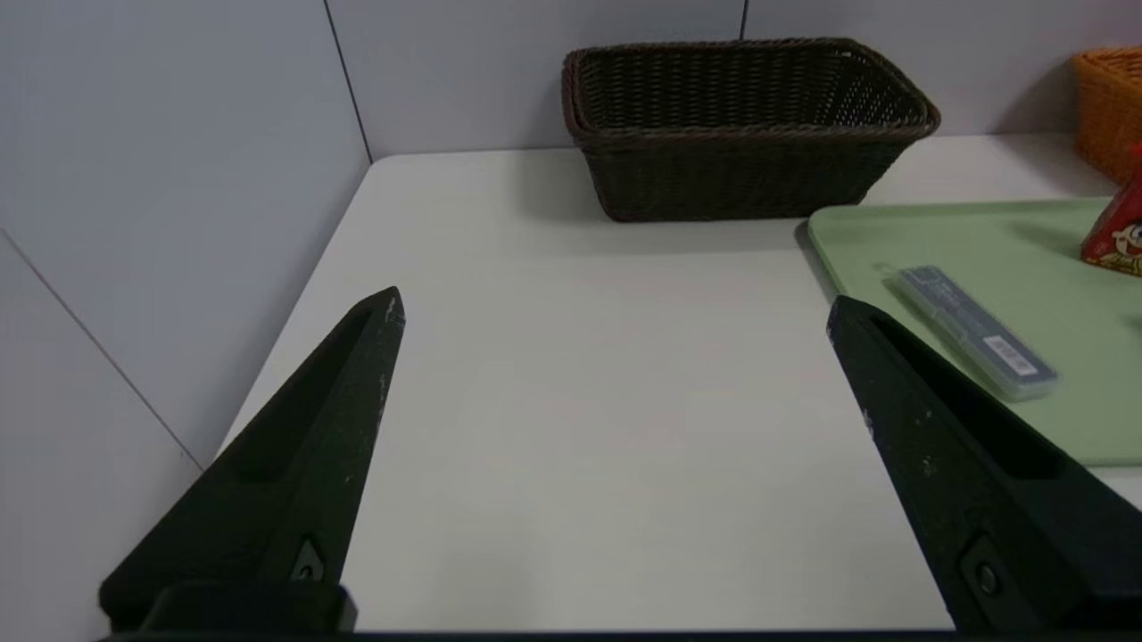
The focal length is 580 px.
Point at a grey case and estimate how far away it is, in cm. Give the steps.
Pixel: (976, 331)
Edges: (906, 268), (1043, 395)
Apparent size = √((1043 − 906)² + (395 − 268)²) = 187 px
True size ≈ 12.4 cm
Distance from the camera = focal length × true size / apparent size = 580 × 12.4 / 187 = 38.5 cm
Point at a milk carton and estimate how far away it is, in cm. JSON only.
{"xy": [1115, 237], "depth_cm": 43.5}
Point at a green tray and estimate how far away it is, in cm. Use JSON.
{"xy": [901, 237], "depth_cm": 48.9}
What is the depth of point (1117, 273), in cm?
44.2
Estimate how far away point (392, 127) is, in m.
0.63
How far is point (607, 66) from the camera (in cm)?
57.6
